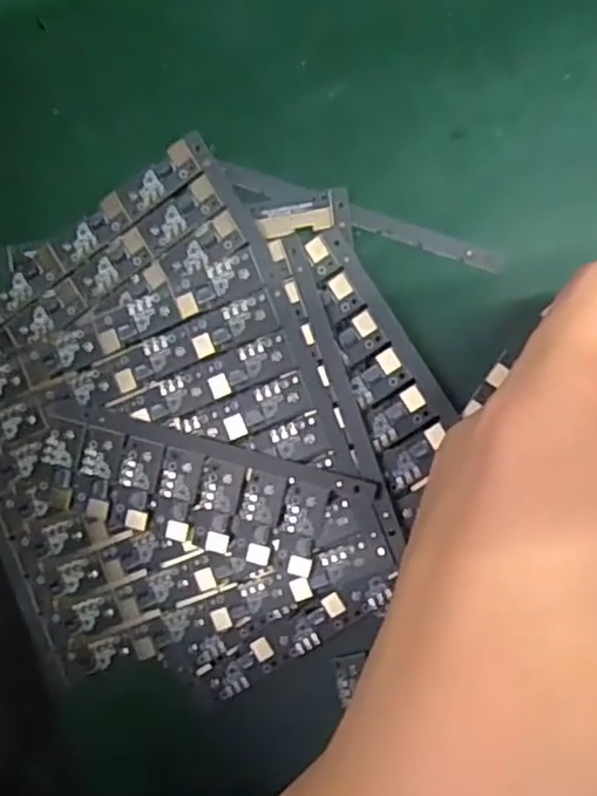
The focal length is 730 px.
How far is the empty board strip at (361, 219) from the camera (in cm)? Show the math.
Edges: (233, 184), (495, 255)
Real size ≈ 7.6 cm
Size in pixels = √((495 - 233)² + (255 - 184)²) = 271 px
Distance = focal length · real size / size in pixels = 730 · 7.6 / 271 = 20.5 cm
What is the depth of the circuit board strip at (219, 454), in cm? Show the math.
Edges: (62, 401), (374, 512)
Real size ≈ 9.3 cm
Size in pixels = √((374 - 62)² + (512 - 401)²) = 331 px
Distance = focal length · real size / size in pixels = 730 · 9.3 / 331 = 20.5 cm
